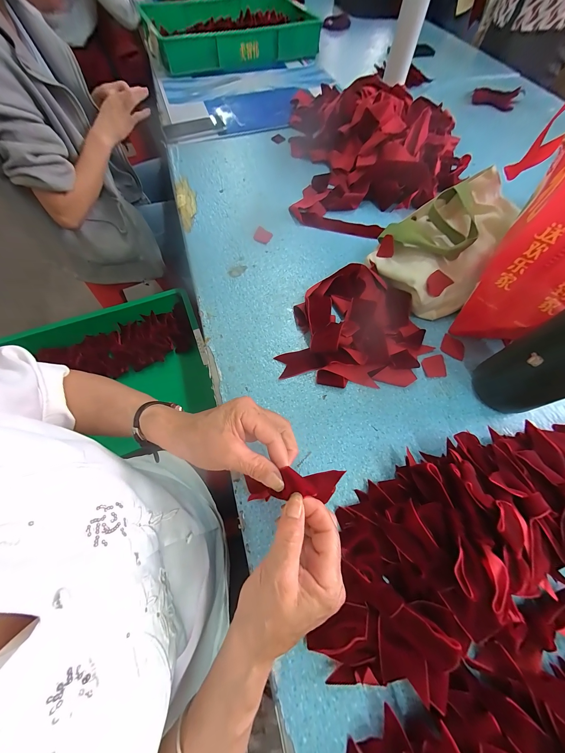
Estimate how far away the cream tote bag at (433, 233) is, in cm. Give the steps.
Opposite edges: (392, 285), (517, 208)
Real span ≈ 24.4 cm
Span in pixels = √((517 − 392)² + (285 − 208)²) = 147 px
Focal length ≈ 250 px
Depth = focal length × real span ÷ span in pixels = 250 × 24.4 ÷ 147 = 41.5 cm
